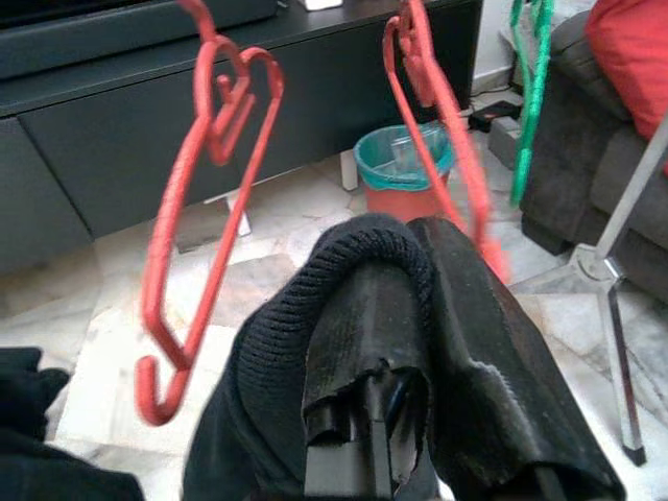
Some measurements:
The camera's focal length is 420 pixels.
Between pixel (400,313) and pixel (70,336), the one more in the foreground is pixel (400,313).
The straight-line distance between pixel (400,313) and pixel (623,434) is 91.4 cm.
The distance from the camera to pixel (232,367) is 10.3 cm.
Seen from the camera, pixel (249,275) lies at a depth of 119.2 cm.
